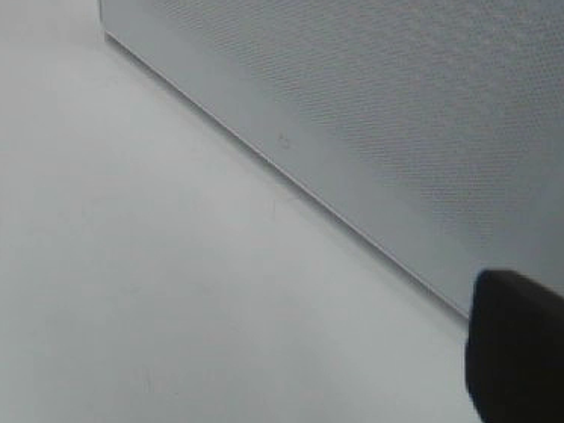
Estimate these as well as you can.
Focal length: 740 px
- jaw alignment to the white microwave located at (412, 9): Right 4.1 in, up 0.7 in.
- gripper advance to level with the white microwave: 8.5 in.
